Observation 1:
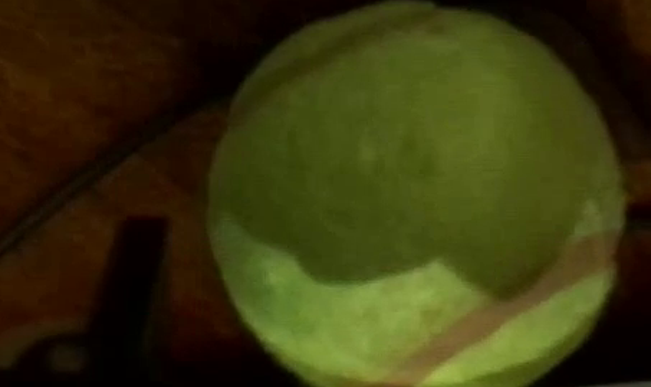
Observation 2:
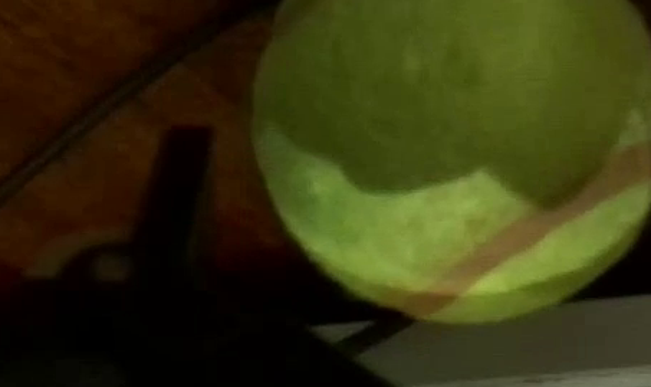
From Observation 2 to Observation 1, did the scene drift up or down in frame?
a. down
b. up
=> a.
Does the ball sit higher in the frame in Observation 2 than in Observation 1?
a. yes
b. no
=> a.
